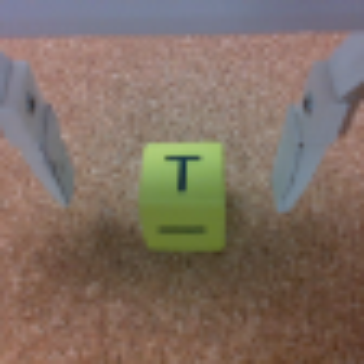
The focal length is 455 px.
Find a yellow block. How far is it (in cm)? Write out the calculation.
Location: (188, 192)
Opposite edges: (182, 145), (182, 249)
Span in the image = 249 - 145 = 104 px
Physical span ~ 4.4 cm
Distance from the camera = focal length * physical span / span in the image = 455 * 4.4 / 104 = 19.3 cm
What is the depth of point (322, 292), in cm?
18.4
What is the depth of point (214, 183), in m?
0.181
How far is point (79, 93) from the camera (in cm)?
27.5
